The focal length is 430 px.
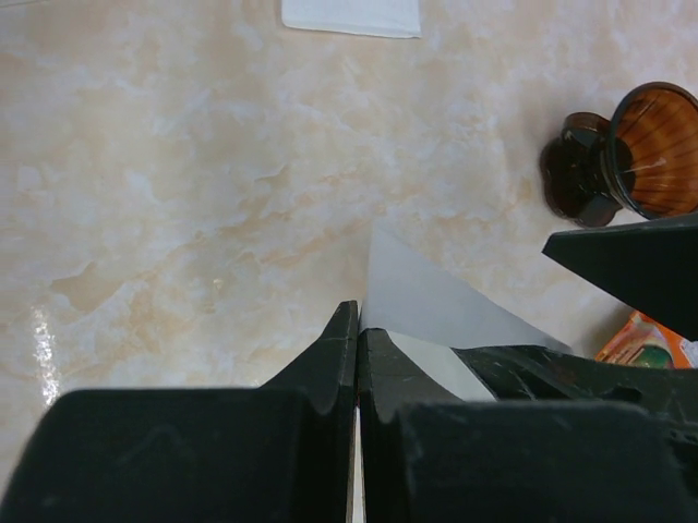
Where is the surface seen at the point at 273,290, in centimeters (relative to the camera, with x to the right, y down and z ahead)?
(-6.0, 2.1, 31.4)

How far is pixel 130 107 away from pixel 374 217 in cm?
19.0

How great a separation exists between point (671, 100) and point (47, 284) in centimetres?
46.6

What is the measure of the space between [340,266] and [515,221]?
161 millimetres

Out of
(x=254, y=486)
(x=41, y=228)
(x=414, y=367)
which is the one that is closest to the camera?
(x=254, y=486)

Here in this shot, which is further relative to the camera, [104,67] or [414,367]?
[104,67]

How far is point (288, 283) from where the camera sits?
0.32 meters

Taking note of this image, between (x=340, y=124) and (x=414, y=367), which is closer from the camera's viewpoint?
(x=414, y=367)

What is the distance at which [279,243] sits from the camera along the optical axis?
0.32 metres

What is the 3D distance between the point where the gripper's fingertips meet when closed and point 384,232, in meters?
0.19

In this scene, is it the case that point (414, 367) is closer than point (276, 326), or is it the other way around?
point (414, 367)

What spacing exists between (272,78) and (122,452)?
12.85 inches

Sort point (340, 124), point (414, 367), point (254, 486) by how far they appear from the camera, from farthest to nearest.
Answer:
point (340, 124)
point (414, 367)
point (254, 486)

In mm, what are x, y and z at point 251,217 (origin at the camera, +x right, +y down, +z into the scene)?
(-75, -33, 311)

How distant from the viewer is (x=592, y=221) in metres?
0.38

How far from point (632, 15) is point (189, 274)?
1.554ft

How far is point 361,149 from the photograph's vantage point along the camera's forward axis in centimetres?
33.4

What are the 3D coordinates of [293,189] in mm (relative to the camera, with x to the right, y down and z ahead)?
(-45, -55, 319)

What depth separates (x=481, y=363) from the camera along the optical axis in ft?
0.52

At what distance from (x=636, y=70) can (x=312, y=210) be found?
0.35m

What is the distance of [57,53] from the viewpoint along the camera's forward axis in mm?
280

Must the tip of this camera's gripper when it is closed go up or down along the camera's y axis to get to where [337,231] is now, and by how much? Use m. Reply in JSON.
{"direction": "up", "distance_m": 0.043}

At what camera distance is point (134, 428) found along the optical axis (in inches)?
1.28

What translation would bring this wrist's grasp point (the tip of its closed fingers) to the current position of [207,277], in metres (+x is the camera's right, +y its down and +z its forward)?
(-0.105, -0.008, 0.153)

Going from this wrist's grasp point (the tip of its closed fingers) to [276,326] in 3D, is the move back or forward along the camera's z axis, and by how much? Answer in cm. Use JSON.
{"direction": "forward", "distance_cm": 16.4}

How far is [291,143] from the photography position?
1.049ft

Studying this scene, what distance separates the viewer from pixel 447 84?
0.36 meters
